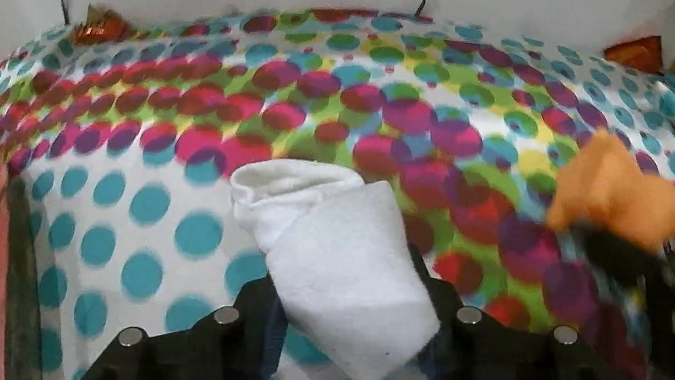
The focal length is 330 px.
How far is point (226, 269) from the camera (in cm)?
12.9
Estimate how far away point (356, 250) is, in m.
0.088
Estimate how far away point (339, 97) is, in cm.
19.4
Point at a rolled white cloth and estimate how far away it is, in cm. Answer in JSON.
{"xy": [341, 249], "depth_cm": 8.9}
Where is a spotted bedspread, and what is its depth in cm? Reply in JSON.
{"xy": [147, 218], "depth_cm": 14.1}
